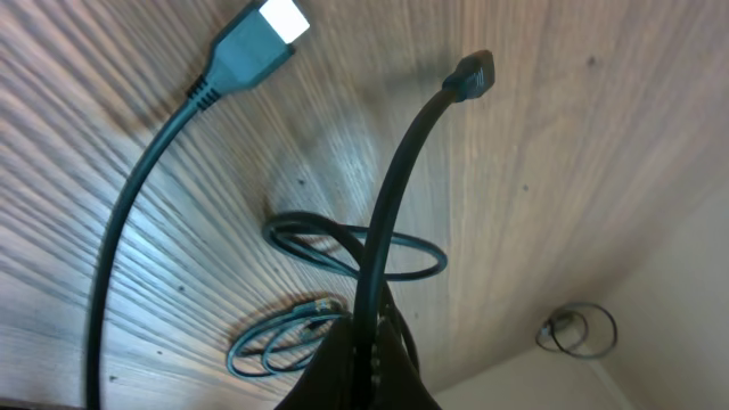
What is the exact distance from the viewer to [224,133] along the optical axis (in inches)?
6.32

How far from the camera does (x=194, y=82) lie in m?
0.139

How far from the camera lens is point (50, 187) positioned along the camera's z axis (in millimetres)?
150

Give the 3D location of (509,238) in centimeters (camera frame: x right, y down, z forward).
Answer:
(14.1, 3.2, 36.1)

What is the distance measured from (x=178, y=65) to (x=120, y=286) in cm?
14.4

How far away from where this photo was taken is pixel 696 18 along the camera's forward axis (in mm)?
218

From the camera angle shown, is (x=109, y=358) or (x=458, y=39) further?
(x=109, y=358)

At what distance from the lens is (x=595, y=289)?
27.42 inches

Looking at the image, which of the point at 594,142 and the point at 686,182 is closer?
the point at 594,142

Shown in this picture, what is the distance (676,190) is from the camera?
17.31 inches

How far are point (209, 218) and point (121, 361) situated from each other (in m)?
0.166

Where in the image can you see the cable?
(393, 195)

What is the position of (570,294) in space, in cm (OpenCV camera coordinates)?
(36.1, 15.6, 64.7)

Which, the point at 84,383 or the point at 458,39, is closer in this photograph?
the point at 458,39

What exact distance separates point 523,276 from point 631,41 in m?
0.321

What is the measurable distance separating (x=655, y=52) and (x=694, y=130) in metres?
0.159

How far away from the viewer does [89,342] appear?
9.40 inches

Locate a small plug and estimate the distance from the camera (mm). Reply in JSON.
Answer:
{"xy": [476, 74], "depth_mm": 139}

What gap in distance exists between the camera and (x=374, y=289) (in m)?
0.089
